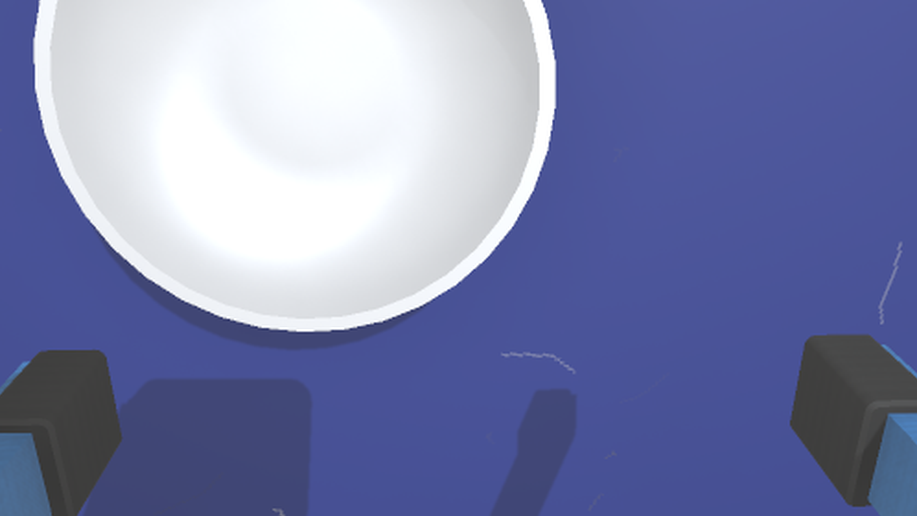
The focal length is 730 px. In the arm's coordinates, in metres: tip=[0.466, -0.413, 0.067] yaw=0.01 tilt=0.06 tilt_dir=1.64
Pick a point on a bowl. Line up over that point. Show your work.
Bowl: pixel (295, 70)
Spot straight below the gripper: (446, 231)
Error right in the picture ≈ -0.033 m
Error up in the picture ≈ 0.033 m
Picture right, in the arm's axes = (cos(yaw), sin(yaw)) = (cos(0.01), sin(0.01)) = (1.000, 0.010)
Picture up, in the arm's axes = (-sin(yaw), cos(yaw)) = (-0.010, 1.000)
Move = error right × picture right + error up × picture up = -0.033 × (1.000, 0.010) + 0.033 × (-0.010, 1.000) = (-0.033, 0.033) m
Goal = tip + move = (0.466, -0.413) + (-0.033, 0.033) = (0.433, -0.380) m
Distance to move = √((-0.033)² + 0.033²) = 0.047 m
Already lined up (within 0.02 m)? 0.047 ≥ 0.02, so no
